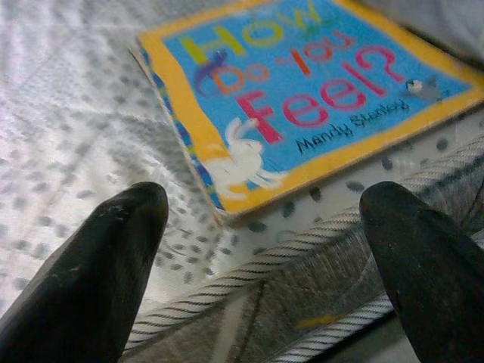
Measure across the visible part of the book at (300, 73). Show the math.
Physical size ≈ 16.3 cm
Edges: (176, 132), (398, 27)
Apparent size = sqrt((398 - 176)^2 + (132 - 27)^2) = 246 px
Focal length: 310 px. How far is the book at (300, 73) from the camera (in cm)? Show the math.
Distance = focal length * physical size / apparent size = 310 * 16.3 / 246 = 20.5 cm
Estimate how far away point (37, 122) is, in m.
0.21
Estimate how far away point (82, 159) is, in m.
0.19
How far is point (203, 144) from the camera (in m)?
0.18
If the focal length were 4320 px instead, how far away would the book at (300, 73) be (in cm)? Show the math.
Distance = focal length * physical size / apparent size = 4320 * 16.3 / 246 = 286.2 cm
